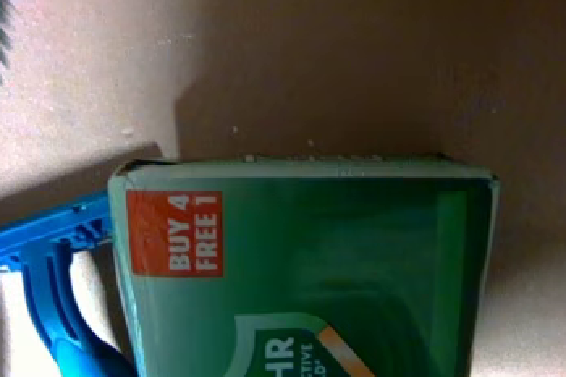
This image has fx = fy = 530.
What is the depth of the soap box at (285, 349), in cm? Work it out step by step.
Real size ≈ 4.7 cm
Endpoints: (133, 349), (469, 349)
Apparent size = 469 - 133 = 336 px
Depth = focal length · real size / apparent size = 530 · 4.7 / 336 = 7.4 cm
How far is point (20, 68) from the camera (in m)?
0.095
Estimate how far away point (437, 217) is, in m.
0.067
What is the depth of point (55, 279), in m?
0.097
